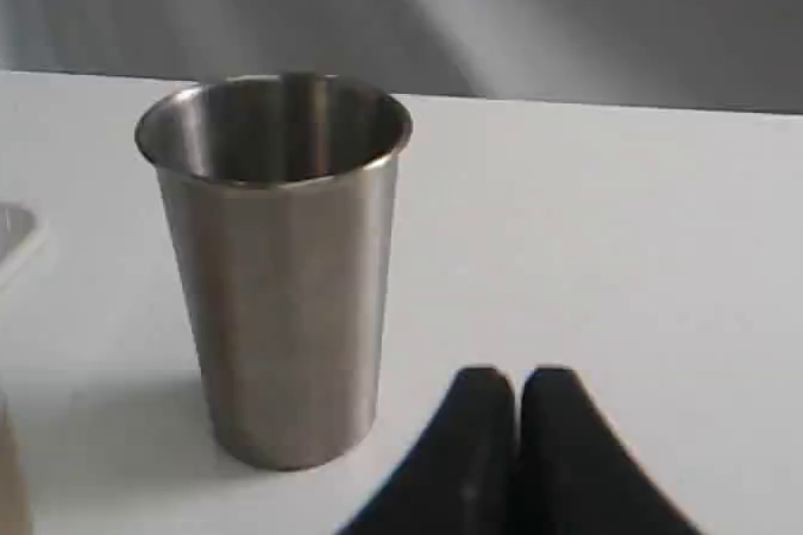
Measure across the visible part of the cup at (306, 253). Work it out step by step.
Real size ≈ 14.0 cm
Edge pixels: (258, 76), (358, 442)
Apparent size = √((358 - 258)² + (442 - 76)²) = 379 px
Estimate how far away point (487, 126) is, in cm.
67.9
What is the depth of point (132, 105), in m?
0.653
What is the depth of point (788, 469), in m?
0.415
